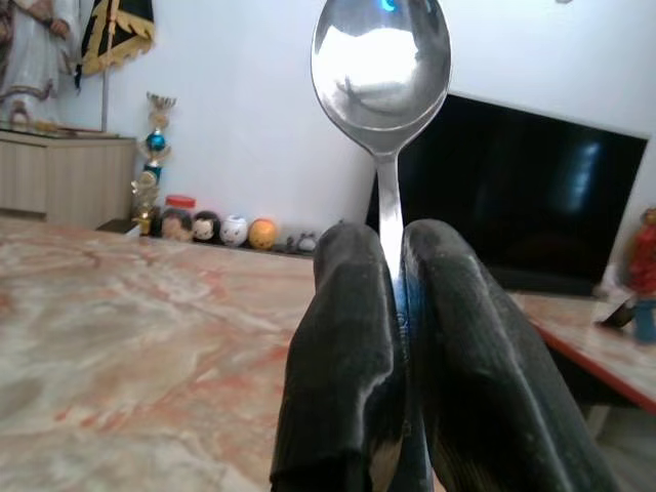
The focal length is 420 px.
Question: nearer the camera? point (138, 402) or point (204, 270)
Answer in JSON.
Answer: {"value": "point (138, 402)"}

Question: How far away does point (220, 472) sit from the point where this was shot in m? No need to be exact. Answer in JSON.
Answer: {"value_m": 0.30}

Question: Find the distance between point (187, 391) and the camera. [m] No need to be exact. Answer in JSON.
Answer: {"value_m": 0.39}

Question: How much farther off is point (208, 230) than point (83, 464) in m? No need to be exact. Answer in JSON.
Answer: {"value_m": 1.15}

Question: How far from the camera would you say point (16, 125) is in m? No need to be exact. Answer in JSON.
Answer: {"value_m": 1.03}

